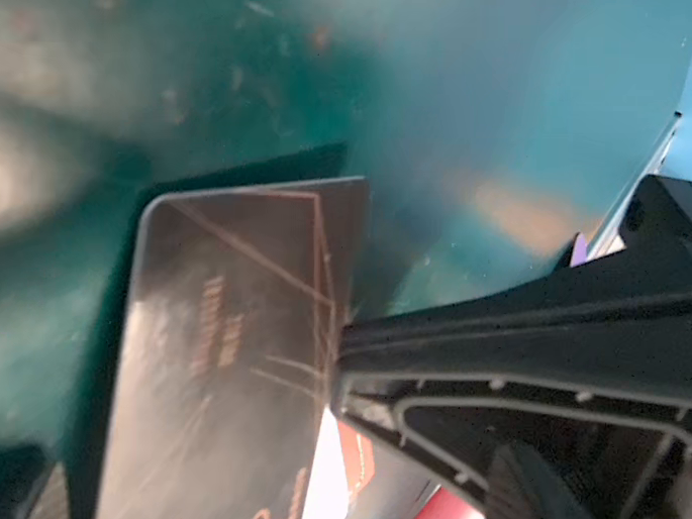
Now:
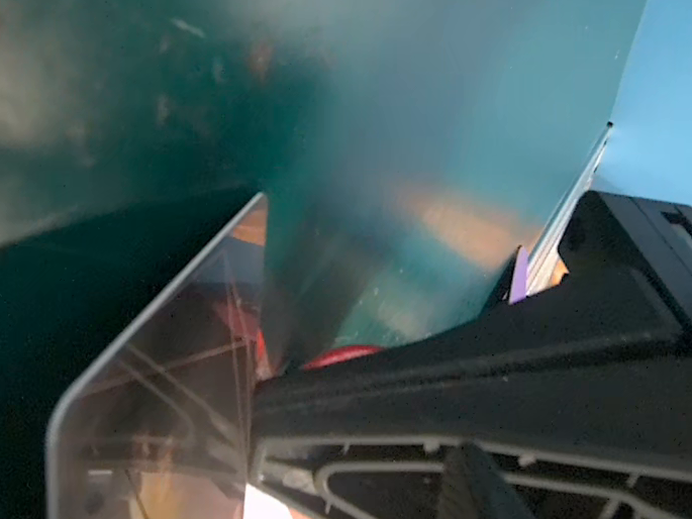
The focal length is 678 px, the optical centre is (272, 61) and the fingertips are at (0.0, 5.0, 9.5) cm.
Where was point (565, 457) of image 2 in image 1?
[619, 393]
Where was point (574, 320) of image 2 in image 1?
[629, 281]
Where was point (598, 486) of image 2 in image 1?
[651, 420]
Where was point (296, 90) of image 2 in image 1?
[351, 66]
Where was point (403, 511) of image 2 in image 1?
[471, 447]
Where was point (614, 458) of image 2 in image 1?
[664, 394]
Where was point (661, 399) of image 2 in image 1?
out of view
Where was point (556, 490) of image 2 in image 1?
[614, 424]
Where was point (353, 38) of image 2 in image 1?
[406, 22]
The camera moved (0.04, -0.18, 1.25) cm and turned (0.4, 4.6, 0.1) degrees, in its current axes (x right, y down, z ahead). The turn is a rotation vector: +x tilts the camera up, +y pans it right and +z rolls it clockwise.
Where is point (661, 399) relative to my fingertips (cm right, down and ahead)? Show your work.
Same point in image 1: out of view, so can't triangulate
Estimated depth ≈ 11.2 cm
Right of the camera ≈ 6.4 cm
Down from the camera ≈ 5.2 cm
From the fingertips = (right, down, depth) - fingertips = (6.4, 5.2, 11.2) - (0.0, 5.0, 9.5) = (6.4, 0.2, 1.7) cm
Between the fingers? no
